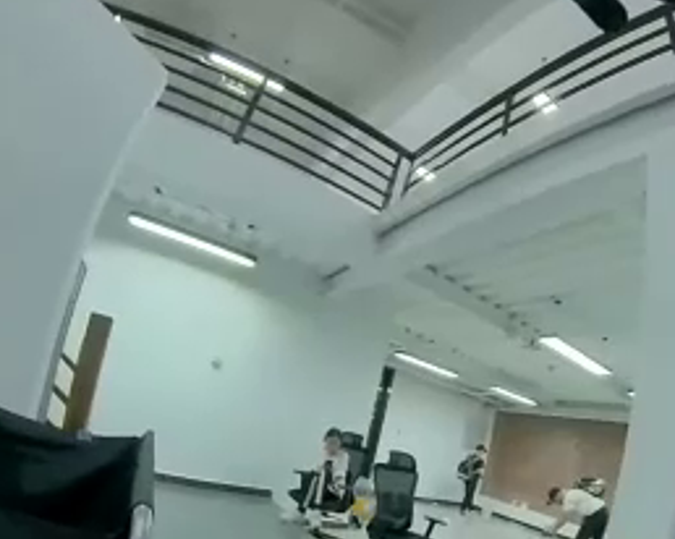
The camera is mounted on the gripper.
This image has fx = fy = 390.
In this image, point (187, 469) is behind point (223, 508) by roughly 0.51 meters.
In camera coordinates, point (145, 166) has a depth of 2.98 meters.
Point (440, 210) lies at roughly 2.83 meters from the camera.
